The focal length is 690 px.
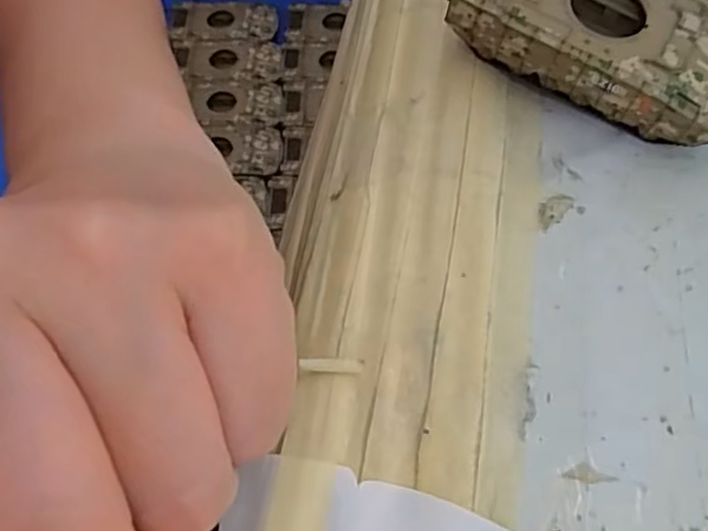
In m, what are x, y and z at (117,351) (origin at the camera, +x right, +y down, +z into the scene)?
(-0.034, 0.013, 0.103)

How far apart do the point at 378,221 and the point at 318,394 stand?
5.4cm

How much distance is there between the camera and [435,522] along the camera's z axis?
0.164 m

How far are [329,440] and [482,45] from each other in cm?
13.3

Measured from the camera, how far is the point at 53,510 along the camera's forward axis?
8.7cm

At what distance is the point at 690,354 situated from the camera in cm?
18.4

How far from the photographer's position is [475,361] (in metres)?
0.180

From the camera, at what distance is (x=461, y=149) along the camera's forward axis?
211mm

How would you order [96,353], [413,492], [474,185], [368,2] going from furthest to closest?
[368,2]
[474,185]
[413,492]
[96,353]

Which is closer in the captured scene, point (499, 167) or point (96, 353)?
point (96, 353)

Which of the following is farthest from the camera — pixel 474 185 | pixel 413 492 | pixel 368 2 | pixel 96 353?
pixel 368 2

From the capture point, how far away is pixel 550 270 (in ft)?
0.649

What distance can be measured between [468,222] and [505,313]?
2.9 cm

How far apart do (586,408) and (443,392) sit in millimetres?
39

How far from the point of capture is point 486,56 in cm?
22.6

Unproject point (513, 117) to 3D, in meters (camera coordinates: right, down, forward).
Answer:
(0.053, -0.049, 0.225)

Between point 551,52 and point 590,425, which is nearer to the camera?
point 590,425

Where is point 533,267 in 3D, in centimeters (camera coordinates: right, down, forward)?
(5.3, 0.1, 19.8)

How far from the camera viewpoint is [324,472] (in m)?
0.170

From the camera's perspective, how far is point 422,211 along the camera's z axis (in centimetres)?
20.1

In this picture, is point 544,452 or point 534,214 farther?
point 534,214

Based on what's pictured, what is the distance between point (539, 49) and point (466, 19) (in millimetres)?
25

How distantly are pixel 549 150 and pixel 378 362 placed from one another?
9.4cm
